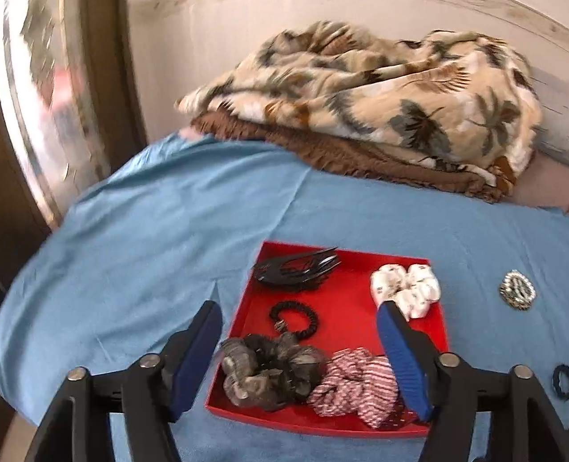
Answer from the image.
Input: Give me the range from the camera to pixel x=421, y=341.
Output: 8.1 centimeters
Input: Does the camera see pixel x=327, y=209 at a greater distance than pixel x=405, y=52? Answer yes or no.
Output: no
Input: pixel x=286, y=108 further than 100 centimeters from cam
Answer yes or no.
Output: no
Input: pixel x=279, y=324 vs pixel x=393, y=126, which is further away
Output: pixel x=393, y=126
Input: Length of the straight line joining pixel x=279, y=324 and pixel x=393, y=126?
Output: 43.5 centimeters
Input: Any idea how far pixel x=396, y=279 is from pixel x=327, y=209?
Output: 20.9 centimeters
